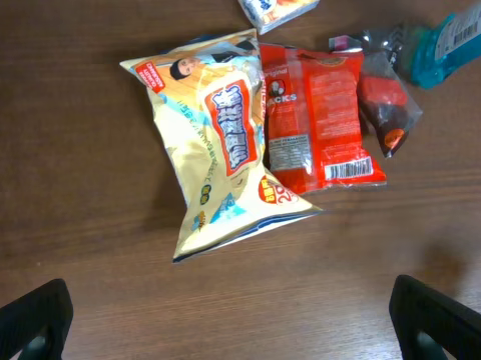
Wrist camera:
State the up/down offset of the packet at (276, 14) from the gripper's pointing line in the gripper's own frame. (Unit: cm) Answer in a sentence. Answer: The up/down offset of the packet at (276, 14) from the tool axis, in the gripper's frame, is 7.9cm up.
I'm trying to aim at the snack bag at (202, 79) — tell me the sideways and up/down shift. (Unit: cm) Answer in a sentence. Answer: The sideways and vertical offset from the gripper's axis to the snack bag at (202, 79) is 2.6cm to the left and 2.7cm up.
side-to-side offset of the packet at (276, 14) from fingertips
(Unit: cm) Answer in a sentence. Answer: Laterally, the packet at (276, 14) lies away from the gripper tips by 4.3cm to the right.
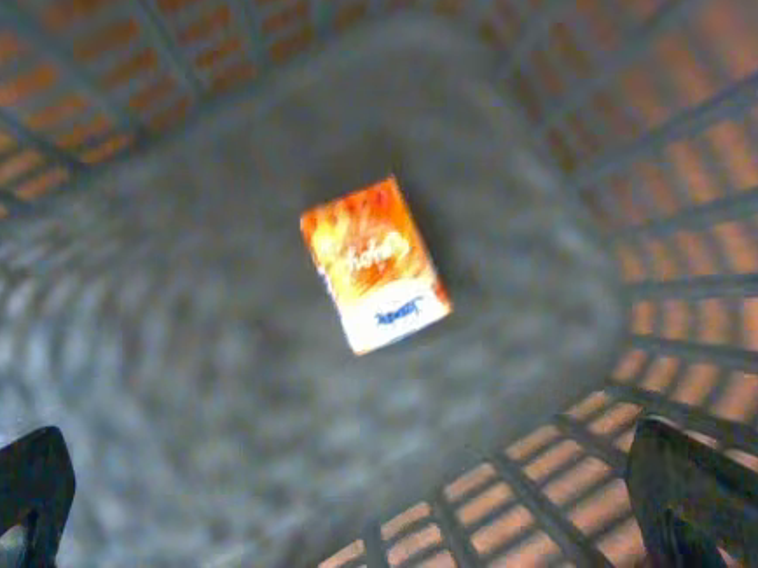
side-to-side offset of the snack bag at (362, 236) from fingertips
(Unit: cm) Answer in a sentence. Answer: Laterally, the snack bag lies away from the gripper tips by 0.4cm to the right.
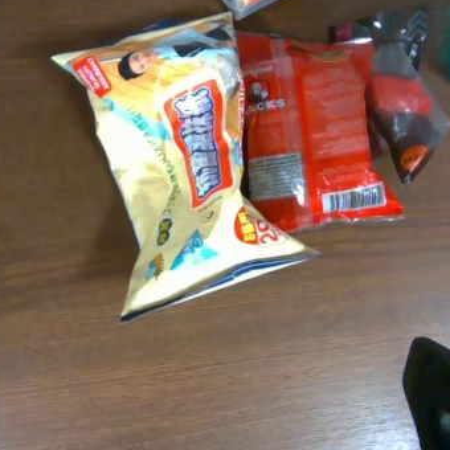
side-to-side offset of the snack bag at (162, 78) from fingertips
(Unit: cm) Answer in a sentence. Answer: Laterally, the snack bag at (162, 78) lies away from the gripper tips by 2.3cm to the left.
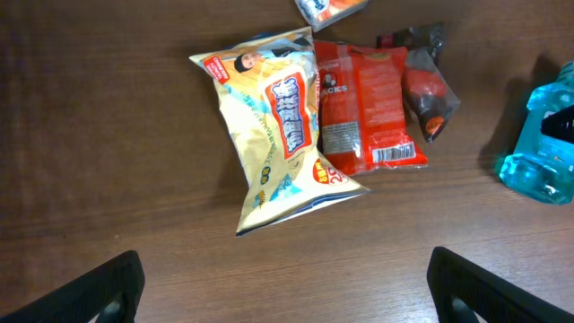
side-to-side offset of the packet at (433, 101) from fingertips
(Unit: cm) Answer in a sentence. Answer: Laterally, the packet at (433, 101) lies away from the gripper tips by 16.5cm to the right.
